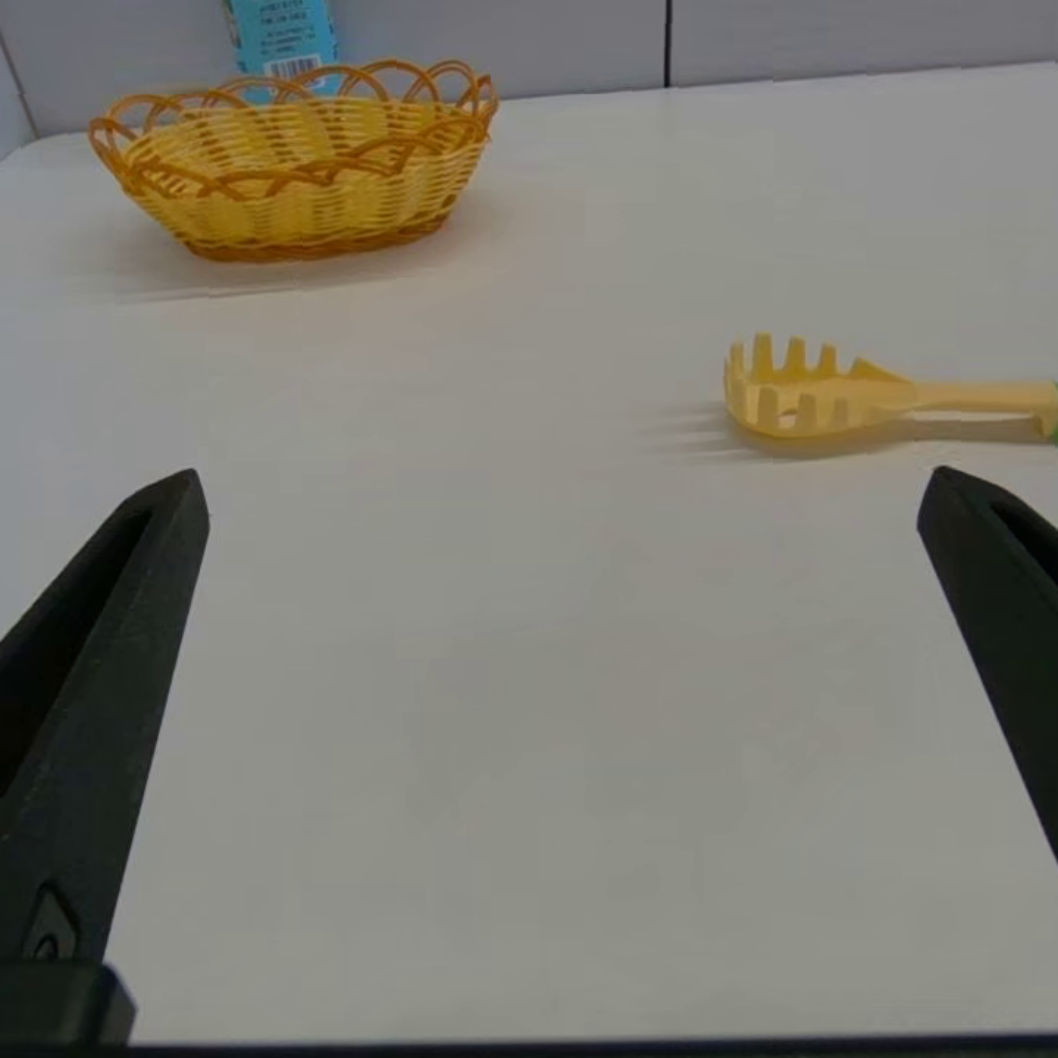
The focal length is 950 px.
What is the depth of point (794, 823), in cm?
19.5
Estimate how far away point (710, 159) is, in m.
0.485
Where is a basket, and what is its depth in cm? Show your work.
Pixel: (310, 174)
Opposite edges: (125, 190), (487, 137)
Span in the image = sqrt((487 - 125)^2 + (190 - 137)^2) = 366 px
True span: about 15.8 cm
Depth = focal length * true span / span in the image = 950 * 15.8 / 366 = 41.0 cm
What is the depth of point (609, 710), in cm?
22.1
